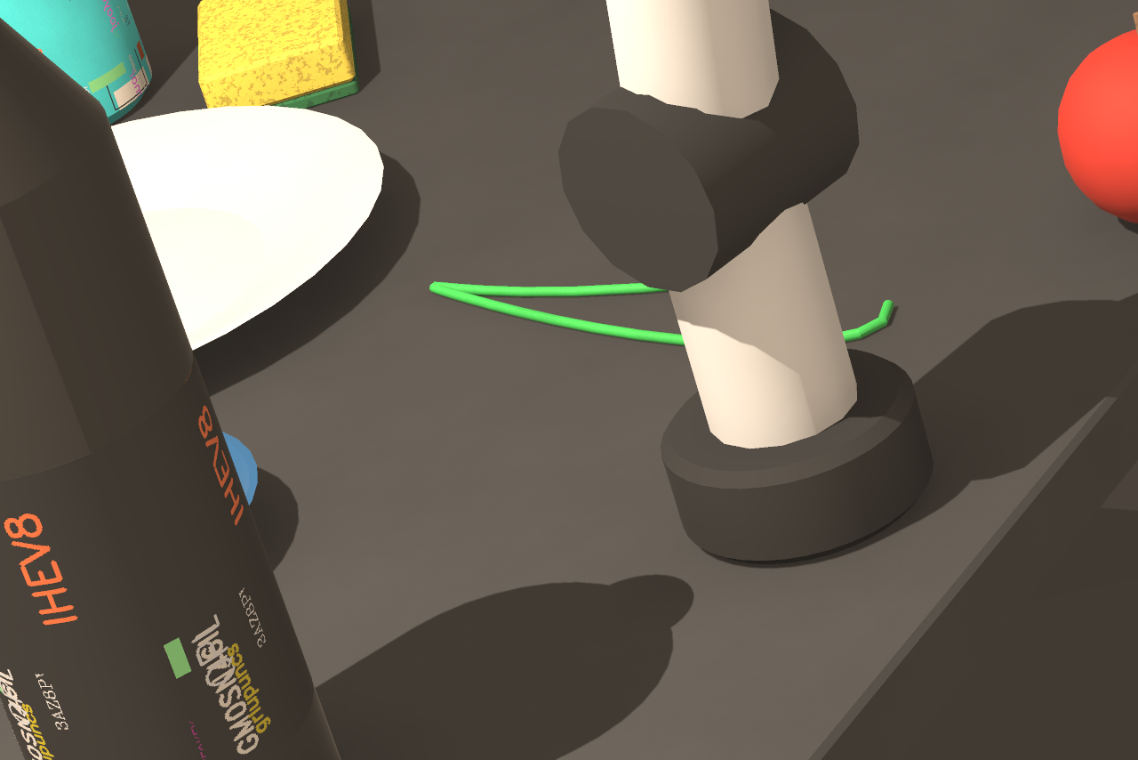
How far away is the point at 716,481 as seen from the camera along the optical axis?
118.6cm

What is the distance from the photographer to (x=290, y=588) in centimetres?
127.0

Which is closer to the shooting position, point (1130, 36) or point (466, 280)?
point (1130, 36)

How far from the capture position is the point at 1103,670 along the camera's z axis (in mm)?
2437

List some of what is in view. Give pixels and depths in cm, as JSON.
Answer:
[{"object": "sponge", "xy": [276, 52], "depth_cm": 164.2}]

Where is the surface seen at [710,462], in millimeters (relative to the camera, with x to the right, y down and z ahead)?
(45, 26, 1192)

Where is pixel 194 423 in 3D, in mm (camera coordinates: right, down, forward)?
(-106, 12, 1065)

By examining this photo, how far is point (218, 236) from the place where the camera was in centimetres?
154.2

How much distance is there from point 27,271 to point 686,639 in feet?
0.87

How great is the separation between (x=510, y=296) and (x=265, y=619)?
1.153ft

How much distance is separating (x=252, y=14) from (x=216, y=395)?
0.32 m

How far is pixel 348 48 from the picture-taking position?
1.66 meters

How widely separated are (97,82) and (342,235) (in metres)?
0.26

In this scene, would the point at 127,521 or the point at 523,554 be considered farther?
the point at 523,554

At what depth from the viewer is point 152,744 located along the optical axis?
3.538 feet

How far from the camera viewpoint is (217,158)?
5.224ft

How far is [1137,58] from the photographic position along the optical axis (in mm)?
1297

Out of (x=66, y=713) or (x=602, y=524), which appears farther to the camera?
(x=602, y=524)
